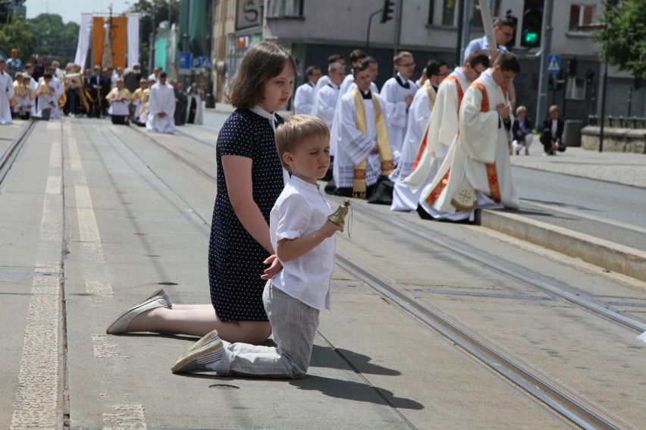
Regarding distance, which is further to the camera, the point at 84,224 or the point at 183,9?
the point at 183,9

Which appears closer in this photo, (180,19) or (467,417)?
(467,417)

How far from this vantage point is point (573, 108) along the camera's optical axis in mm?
60344

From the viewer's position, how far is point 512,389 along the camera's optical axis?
4.89m

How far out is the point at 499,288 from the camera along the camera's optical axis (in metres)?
7.80

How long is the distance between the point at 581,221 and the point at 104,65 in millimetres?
34893

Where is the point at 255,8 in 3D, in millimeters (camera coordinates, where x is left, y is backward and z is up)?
(4426, -70688, 13452)

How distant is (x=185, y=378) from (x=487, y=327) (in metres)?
2.26

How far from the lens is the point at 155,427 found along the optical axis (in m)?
3.89

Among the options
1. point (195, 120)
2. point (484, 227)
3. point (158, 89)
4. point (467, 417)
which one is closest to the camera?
point (467, 417)

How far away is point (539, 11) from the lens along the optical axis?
16.9 metres

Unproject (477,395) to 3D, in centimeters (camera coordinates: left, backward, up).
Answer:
(-67, -473, -79)

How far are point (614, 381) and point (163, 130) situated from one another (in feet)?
88.3

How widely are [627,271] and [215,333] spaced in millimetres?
5133

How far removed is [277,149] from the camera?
192 inches

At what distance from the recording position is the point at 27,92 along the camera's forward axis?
114 ft

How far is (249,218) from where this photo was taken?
4902mm

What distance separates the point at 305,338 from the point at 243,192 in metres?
0.74

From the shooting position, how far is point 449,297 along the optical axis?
7.27 m

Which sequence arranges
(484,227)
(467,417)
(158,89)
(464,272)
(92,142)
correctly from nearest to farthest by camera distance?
1. (467,417)
2. (464,272)
3. (484,227)
4. (92,142)
5. (158,89)

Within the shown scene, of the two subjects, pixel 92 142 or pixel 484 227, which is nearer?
pixel 484 227

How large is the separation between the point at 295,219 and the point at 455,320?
2.20 meters

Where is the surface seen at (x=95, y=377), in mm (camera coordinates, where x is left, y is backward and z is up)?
(948, -4508, -675)
